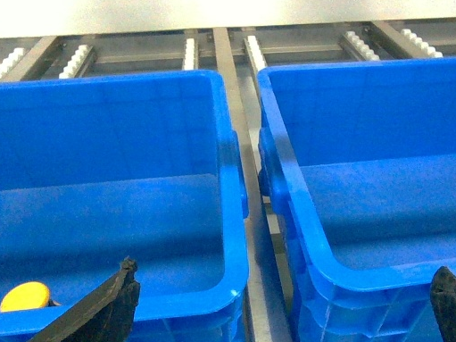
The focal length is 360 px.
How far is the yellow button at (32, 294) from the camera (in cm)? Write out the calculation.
Real size ≈ 3.8 cm
Opposite edges: (2, 298), (50, 293)
Size in pixels = √((50 - 2)² + (298 - 293)²) = 48 px
Depth = focal length × real size / size in pixels = 360 × 3.8 / 48 = 28.5 cm
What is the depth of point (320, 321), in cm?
27.1
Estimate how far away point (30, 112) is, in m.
0.434
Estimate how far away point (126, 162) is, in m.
0.499
